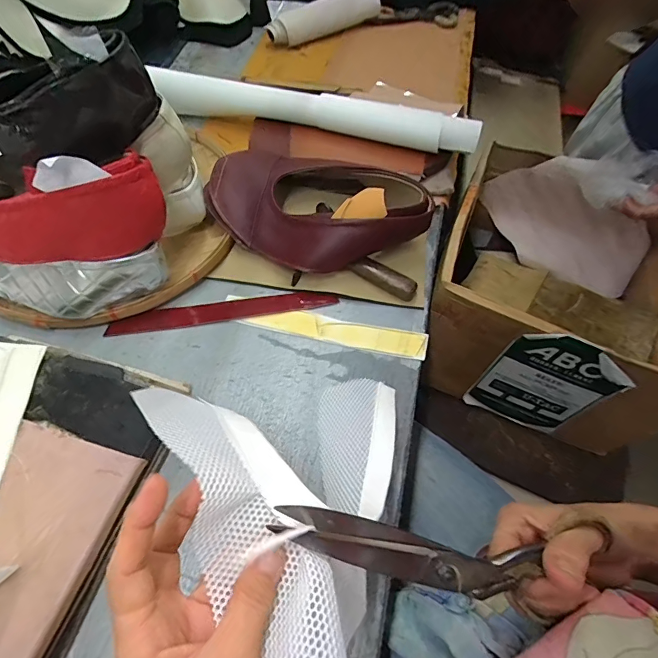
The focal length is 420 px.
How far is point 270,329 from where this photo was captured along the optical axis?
18.94 inches

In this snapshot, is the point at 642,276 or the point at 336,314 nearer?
the point at 336,314

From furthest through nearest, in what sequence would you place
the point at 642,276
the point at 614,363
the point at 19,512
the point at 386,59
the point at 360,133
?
the point at 386,59, the point at 642,276, the point at 360,133, the point at 614,363, the point at 19,512

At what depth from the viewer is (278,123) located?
0.650 m

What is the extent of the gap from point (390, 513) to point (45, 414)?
328mm

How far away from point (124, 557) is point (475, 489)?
17.10 inches

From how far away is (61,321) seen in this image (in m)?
0.453

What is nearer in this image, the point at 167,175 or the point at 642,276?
the point at 167,175

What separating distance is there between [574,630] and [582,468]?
42.2 cm

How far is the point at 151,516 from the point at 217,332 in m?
0.273

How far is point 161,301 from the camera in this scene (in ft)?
1.572

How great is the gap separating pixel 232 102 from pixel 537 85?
0.936 m

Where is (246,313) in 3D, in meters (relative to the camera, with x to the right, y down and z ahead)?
(-0.097, -0.018, 0.492)

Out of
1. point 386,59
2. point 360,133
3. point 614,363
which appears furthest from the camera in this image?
point 386,59

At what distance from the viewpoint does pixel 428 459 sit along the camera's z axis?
0.557 meters

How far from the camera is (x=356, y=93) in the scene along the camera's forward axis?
0.731 meters

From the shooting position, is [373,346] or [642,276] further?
[642,276]

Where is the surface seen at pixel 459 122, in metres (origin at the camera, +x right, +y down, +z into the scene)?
(0.184, -0.292, 0.590)

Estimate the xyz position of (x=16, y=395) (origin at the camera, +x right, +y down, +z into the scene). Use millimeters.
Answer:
(-285, 61, 381)

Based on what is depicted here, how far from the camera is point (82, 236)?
0.377m

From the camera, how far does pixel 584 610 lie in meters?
0.261

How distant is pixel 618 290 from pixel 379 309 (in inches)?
20.45

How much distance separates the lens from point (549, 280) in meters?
0.684
